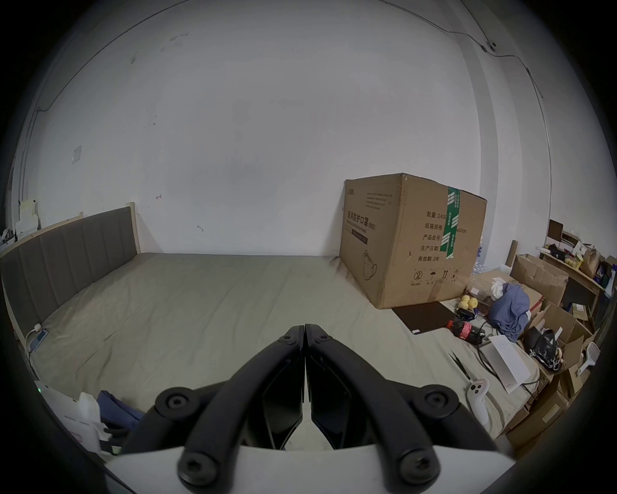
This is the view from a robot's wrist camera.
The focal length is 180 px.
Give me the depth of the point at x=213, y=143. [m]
Along the camera's viewing axis, the point at x=213, y=143 is 0.897 m out.
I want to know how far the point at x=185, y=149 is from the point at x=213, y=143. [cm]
A straight line from the point at x=185, y=149 to the point at x=213, y=143 would be 19.6 cm long.
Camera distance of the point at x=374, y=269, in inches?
The point at x=374, y=269 appears at a camera distance of 27.4 in.
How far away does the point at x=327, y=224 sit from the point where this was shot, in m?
The point at x=327, y=224 is at a depth of 1.146 m.
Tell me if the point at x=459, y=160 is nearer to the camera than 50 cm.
No
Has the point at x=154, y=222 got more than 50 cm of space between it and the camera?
Yes
